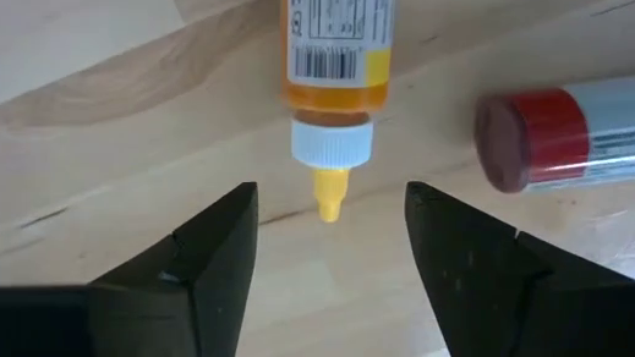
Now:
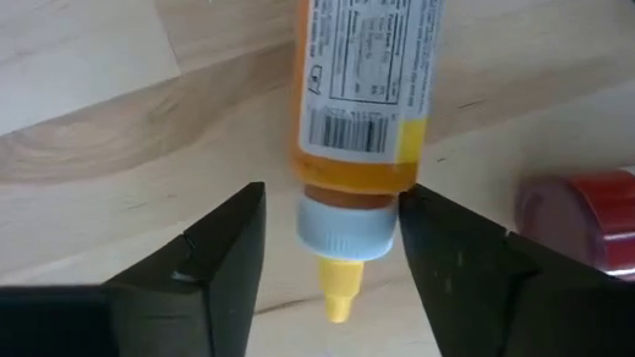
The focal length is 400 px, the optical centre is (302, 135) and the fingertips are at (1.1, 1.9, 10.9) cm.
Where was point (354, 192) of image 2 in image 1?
[334, 112]
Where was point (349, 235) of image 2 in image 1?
[335, 148]
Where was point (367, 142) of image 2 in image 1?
[341, 71]
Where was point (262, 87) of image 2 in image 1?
[254, 32]
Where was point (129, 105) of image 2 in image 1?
[144, 54]
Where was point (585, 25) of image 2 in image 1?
out of view
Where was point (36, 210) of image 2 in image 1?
[75, 147]
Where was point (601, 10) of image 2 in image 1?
out of view
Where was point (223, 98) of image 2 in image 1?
[222, 44]
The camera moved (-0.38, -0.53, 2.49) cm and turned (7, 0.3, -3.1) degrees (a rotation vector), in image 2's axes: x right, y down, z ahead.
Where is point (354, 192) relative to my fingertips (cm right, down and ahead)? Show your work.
Same point in image 1: (334, 112)
Lens distortion: small
Without the rotation = (334, 112) rotated by (-7, -0.3, 3.1) degrees = (332, 163)
Disparity in y = 163 − 192 = -29 px
Pixels from centre = 163 − 135 = 28 px
Depth = (focal length × move down − pixels from centre × move ahead) ÷ disparity = (400 × (-0.53) − 28 × 2.49) ÷ (-29) = (-212 − 69.72) ÷ (-29) = -281.72 ÷ (-29) = 9.7 cm
Right of the camera = (x − centre x) × depth ÷ focal length = (354 − 302) × 9.7 ÷ 400 = 1.3 cm
Down from the camera = (y − centre y) × depth ÷ focal length = (192 − 135) × 9.7 ÷ 400 = 1.4 cm
Offset = (right, down, depth) − fingertips = (1.3, 1.4, 9.7) − (1.1, 1.9, 10.9) = (0.2, -0.5, -1.2) cm
Between the fingers? yes
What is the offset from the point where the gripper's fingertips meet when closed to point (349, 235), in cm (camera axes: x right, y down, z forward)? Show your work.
Same point in image 1: (335, 148)
Lens distortion: small
Without the rotation = (335, 148) rotated by (-7, -0.3, 3.1) degrees = (331, 199)
Disparity in y = 199 − 235 = -36 px
Pixels from centre = 199 − 135 = 64 px
Depth = (focal length × move down − pixels from centre × move ahead) ÷ disparity = (400 × (-0.53) − 64 × 2.49) ÷ (-36) = (-212 − 159.36) ÷ (-36) = -371.36 ÷ (-36) = 10.3 cm
Right of the camera = (x − centre x) × depth ÷ focal length = (349 − 302) × 10.3 ÷ 400 = 1.2 cm
Down from the camera = (y − centre y) × depth ÷ focal length = (235 − 135) × 10.3 ÷ 400 = 2.6 cm
Offset = (right, down, depth) − fingertips = (1.2, 2.6, 10.3) − (1.1, 1.9, 10.9) = (0.1, 0.7, -0.6) cm
Between the fingers? yes
